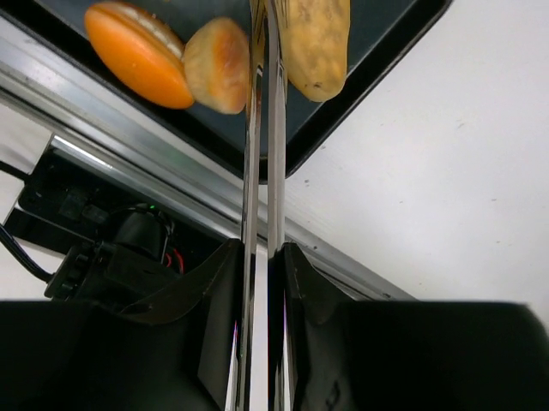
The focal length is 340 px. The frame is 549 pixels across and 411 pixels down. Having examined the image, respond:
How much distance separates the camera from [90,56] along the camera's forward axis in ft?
0.796

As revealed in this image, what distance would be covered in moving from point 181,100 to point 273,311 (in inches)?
7.12

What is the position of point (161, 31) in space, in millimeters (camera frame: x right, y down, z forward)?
(-75, -118, 221)

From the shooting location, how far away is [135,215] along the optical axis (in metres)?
0.300

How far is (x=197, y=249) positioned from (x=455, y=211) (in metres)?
0.301

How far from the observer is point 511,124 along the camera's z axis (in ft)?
1.120

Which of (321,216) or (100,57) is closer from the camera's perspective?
(100,57)

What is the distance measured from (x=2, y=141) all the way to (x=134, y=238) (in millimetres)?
128

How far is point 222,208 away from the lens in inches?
14.07

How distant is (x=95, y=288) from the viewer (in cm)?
20.3

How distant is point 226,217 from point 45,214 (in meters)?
0.170

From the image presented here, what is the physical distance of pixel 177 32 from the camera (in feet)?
0.825

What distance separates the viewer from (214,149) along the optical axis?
290 millimetres

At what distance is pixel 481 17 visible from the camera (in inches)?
11.04

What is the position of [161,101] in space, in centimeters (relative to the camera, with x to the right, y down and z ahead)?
(-8.3, -7.9, 24.8)

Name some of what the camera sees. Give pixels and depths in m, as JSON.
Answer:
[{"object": "longer pale-brown roll", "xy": [316, 43], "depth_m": 0.199}, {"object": "orange-toned roll", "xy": [137, 56], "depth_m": 0.214}, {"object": "small tan roll", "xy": [219, 64], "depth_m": 0.214}, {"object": "aluminium rail", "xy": [154, 171], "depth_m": 0.326}, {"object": "tray", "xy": [364, 90], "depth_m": 0.277}]

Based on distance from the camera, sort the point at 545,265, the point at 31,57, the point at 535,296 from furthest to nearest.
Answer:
the point at 535,296 → the point at 545,265 → the point at 31,57

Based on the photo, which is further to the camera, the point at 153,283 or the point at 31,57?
the point at 31,57
